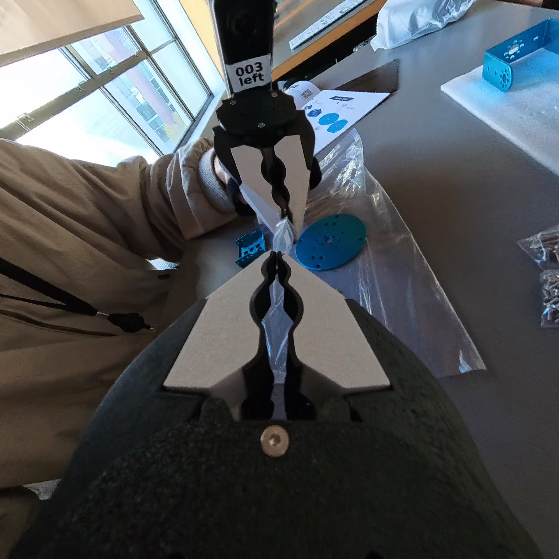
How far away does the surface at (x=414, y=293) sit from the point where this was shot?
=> Maybe 18.5 cm.
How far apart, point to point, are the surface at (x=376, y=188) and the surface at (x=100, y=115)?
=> About 291.5 cm, straight-line.
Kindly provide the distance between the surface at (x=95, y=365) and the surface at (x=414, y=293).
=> The distance is about 37.5 cm.
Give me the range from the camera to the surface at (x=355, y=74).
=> Roughly 49.0 cm from the viewpoint.
